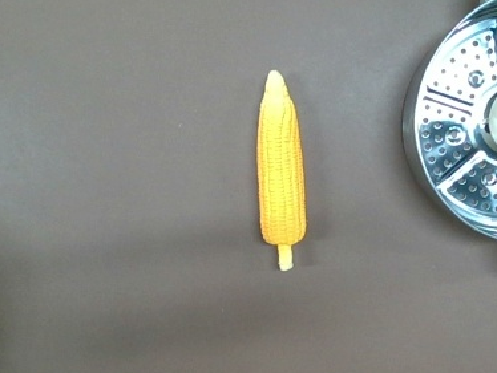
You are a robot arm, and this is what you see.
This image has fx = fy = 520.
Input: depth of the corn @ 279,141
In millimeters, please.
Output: 521
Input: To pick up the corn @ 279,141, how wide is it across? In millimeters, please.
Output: 45
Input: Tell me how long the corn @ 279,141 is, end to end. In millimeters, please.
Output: 210
